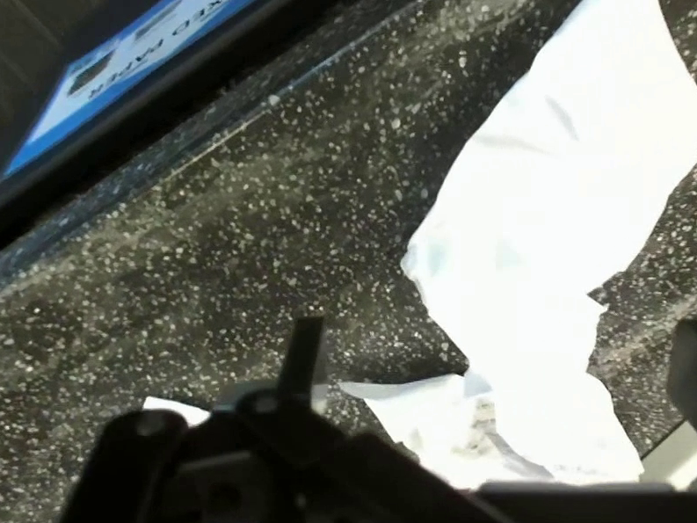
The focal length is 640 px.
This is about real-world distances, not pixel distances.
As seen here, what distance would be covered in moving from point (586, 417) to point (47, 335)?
229 millimetres

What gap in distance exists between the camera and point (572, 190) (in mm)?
207

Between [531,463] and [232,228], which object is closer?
[232,228]

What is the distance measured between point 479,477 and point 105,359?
16.9 centimetres

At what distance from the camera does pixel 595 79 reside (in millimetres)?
195

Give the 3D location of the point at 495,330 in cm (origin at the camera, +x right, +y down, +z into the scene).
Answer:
(5.1, 2.4, 22.3)

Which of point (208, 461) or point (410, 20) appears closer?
point (208, 461)

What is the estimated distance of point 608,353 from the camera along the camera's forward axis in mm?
318

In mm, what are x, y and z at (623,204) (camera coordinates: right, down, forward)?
(94, -20, 216)

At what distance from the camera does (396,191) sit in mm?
247

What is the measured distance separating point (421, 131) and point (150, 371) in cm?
15.5

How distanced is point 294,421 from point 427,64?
15.0 cm

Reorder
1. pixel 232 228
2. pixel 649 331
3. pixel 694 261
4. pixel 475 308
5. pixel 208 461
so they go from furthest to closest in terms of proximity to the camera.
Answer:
pixel 649 331 > pixel 694 261 > pixel 232 228 > pixel 475 308 > pixel 208 461

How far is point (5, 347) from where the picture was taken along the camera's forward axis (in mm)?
265

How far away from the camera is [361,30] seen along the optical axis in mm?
216

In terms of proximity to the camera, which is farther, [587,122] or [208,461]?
[587,122]

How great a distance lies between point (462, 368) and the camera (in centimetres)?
31.0

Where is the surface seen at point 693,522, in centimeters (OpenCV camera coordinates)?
(4.8, 3.6, 8.8)

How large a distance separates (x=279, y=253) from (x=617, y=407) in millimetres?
211

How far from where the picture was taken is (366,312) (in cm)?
28.1

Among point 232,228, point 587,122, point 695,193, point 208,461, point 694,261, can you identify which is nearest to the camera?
point 208,461

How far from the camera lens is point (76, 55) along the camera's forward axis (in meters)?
0.637

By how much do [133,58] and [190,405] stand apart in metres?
0.284
